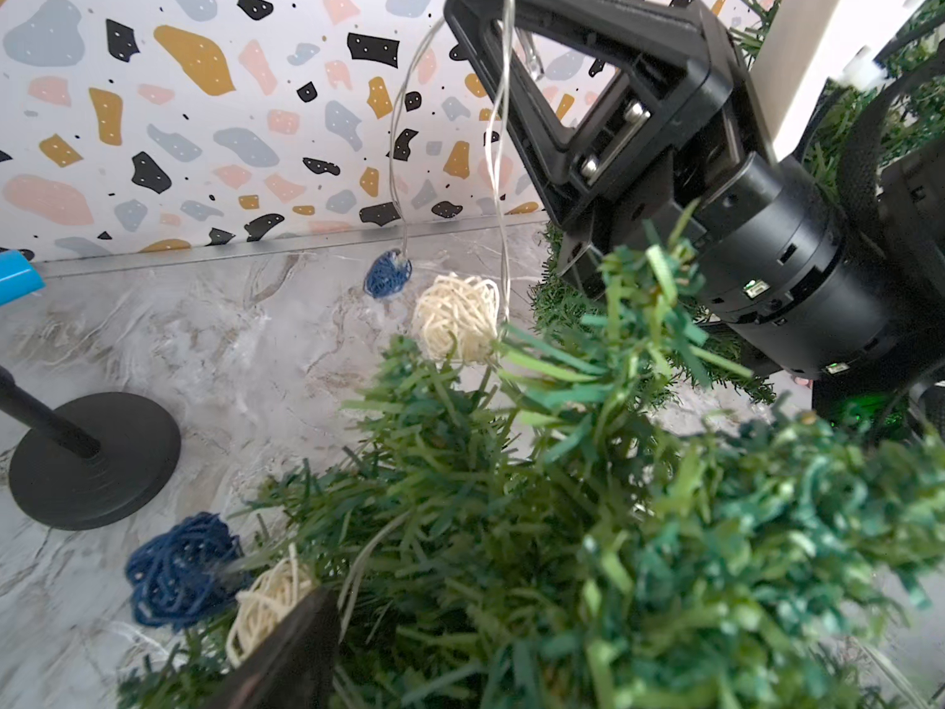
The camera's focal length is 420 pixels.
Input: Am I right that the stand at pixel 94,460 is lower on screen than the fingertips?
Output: no
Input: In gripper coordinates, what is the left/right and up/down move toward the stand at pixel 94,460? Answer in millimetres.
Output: left: 337 mm and down: 133 mm
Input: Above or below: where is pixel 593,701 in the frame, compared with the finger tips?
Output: below
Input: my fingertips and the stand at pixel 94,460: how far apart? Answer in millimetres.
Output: 423 mm
